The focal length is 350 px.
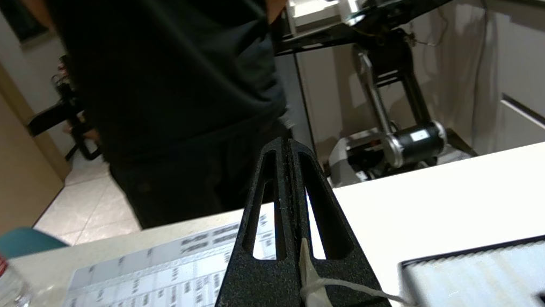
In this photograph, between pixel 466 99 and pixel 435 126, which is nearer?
pixel 435 126

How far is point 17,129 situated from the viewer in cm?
219.4

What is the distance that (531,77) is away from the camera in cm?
112.6

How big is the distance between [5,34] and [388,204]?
8.960 ft

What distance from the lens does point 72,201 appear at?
2272mm

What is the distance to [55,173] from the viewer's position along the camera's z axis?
7.987 ft

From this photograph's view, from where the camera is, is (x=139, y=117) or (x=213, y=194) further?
(x=213, y=194)

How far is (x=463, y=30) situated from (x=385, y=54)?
0.469m

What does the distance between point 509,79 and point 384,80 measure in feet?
1.378

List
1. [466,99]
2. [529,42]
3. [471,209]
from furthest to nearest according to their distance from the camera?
[466,99] → [529,42] → [471,209]

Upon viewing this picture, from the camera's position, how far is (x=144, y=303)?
1.229ft

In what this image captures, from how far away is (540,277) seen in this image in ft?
0.560

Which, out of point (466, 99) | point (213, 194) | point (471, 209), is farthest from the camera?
point (466, 99)

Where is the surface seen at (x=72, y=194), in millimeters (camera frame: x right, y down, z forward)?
(-1381, 285, 2334)

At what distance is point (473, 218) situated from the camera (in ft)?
1.286

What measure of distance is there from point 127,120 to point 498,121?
4.367ft

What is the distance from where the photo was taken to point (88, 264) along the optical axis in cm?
46.3

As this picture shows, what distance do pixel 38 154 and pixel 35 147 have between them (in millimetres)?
52

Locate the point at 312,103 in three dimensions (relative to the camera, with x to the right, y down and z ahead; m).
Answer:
(0.185, -0.232, 1.664)

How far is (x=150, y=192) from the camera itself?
1.961 feet

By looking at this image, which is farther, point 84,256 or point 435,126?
point 435,126

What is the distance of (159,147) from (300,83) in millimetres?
1128

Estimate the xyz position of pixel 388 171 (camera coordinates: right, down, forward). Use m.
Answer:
(0.445, 0.070, 1.372)
